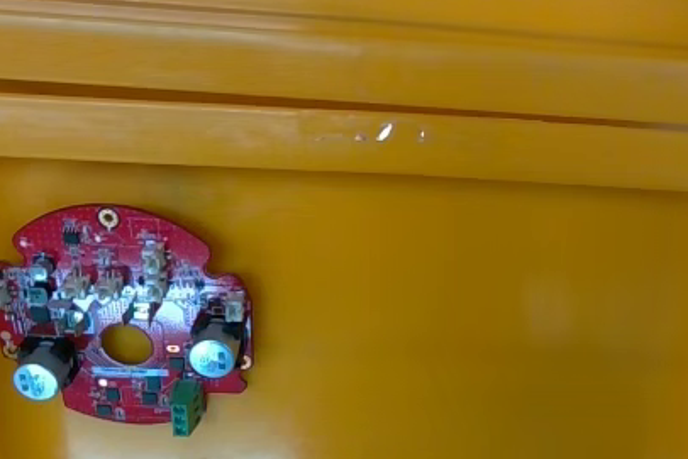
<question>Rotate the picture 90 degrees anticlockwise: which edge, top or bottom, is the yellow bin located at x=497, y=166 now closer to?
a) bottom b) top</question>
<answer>b)</answer>
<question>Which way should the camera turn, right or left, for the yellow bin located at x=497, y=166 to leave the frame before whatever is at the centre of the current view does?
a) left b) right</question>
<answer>a)</answer>
